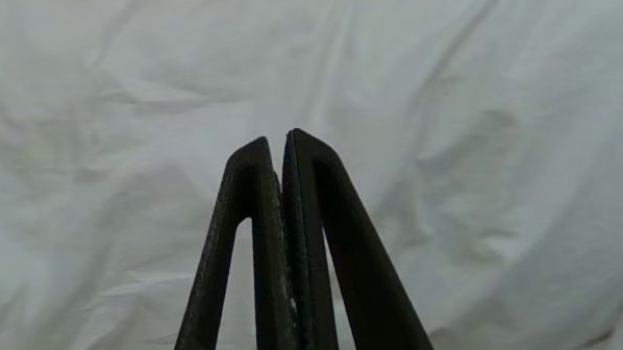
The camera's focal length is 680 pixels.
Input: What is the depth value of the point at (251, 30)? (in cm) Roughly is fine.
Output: 51 cm
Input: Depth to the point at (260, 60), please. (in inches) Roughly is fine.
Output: 20 in
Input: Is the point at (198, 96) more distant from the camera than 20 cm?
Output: Yes
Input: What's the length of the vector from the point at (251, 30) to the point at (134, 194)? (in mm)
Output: 151 mm
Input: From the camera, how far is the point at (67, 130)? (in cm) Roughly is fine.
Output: 48 cm
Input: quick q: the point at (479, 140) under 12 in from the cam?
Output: No
